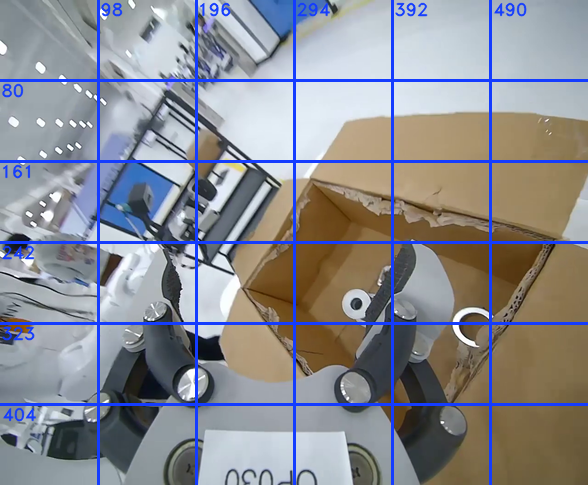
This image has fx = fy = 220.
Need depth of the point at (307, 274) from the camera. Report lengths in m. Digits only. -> 0.46
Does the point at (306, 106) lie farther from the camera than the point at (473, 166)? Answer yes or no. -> Yes.
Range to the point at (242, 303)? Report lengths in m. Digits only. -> 0.38
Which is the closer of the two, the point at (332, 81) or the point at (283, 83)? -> point at (332, 81)
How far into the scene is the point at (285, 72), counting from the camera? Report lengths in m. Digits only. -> 3.04
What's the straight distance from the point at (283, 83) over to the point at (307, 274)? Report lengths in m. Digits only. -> 3.28
